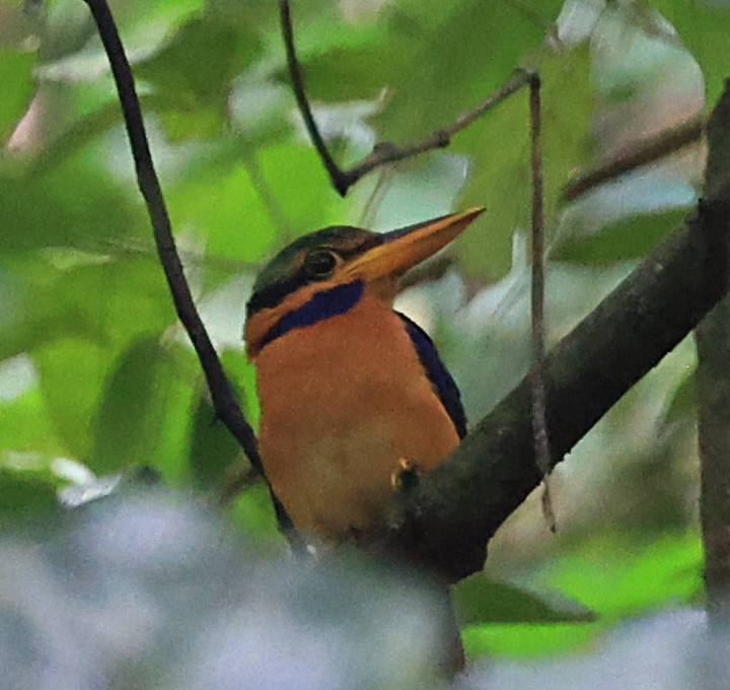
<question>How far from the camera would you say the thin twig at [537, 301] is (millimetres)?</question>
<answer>Maybe 608 mm.</answer>
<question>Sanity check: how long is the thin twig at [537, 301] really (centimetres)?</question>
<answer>I'd guess 14.0 cm.</answer>
